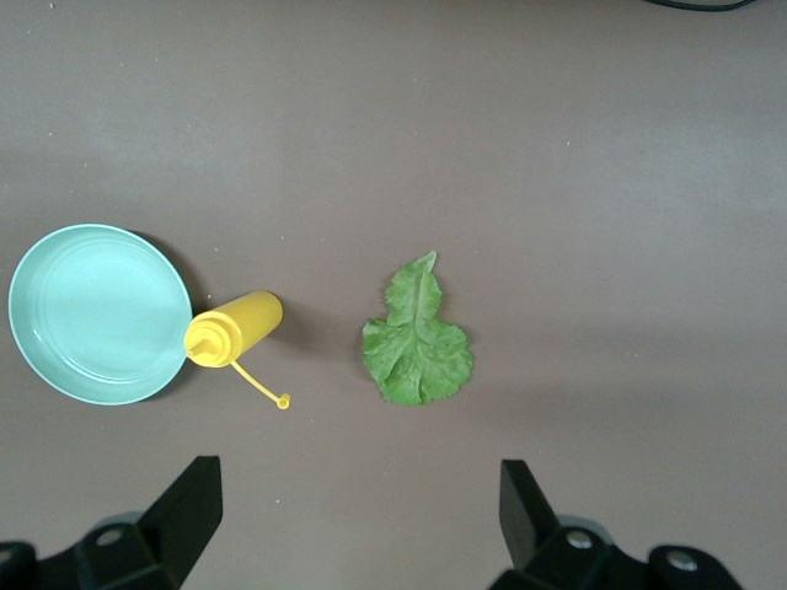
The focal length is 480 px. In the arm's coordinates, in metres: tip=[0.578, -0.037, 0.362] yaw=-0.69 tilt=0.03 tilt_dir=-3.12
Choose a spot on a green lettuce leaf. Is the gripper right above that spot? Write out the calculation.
Green lettuce leaf: pixel (416, 355)
Spot straight below the gripper: (390, 307)
Gap right in the picture ≈ 0.028 m
Gap up in the picture ≈ -0.054 m
Picture right, in the arm's axes = (cos(yaw), sin(yaw)) = (cos(-0.69), sin(-0.69)) = (0.771, -0.637)
Picture up, in the arm's axes = (-sin(yaw), cos(yaw)) = (0.637, 0.771)
Move = gap right × picture right + gap up × picture up = 0.028 × (0.771, -0.637) + (-0.054) × (0.637, 0.771) = (-0.013, -0.059) m
Target = tip + move = (0.578, -0.037) + (-0.013, -0.059) = (0.565, -0.096) m
Length of the move = √((-0.013)² + (-0.059)²) = 0.060 m
Lined up (within 0.02 m)? 0.060 ≥ 0.02, so no
